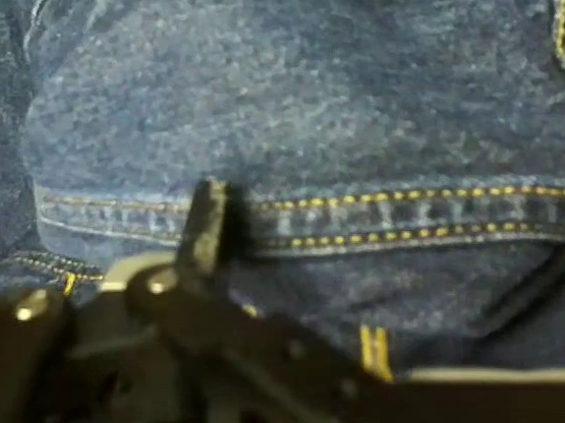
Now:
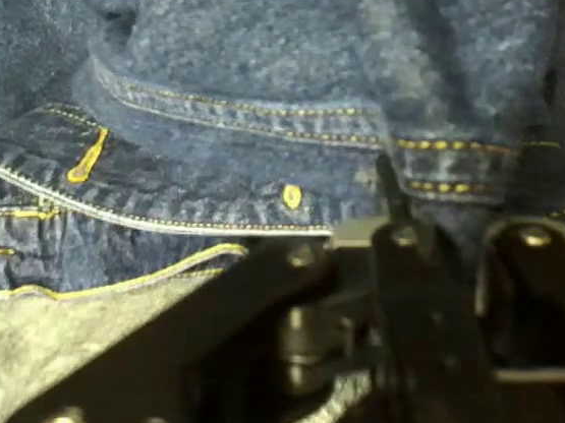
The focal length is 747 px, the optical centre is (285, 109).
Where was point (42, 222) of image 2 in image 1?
hidden
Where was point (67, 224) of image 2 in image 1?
hidden
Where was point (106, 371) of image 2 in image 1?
on the gripper
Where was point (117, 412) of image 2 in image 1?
on the gripper
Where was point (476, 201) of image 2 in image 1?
on the gripper
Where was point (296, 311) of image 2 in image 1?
on the gripper
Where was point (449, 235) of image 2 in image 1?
on the gripper
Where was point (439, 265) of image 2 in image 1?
on the gripper
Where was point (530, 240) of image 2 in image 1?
on the gripper
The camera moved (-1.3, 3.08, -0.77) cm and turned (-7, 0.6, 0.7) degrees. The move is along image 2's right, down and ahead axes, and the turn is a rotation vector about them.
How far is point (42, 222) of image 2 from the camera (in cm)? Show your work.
Match in image 1: hidden, so can't triangulate
Depth: about 34.3 cm
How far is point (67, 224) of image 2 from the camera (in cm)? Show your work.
Match in image 1: hidden, so can't triangulate
Depth: about 33.7 cm
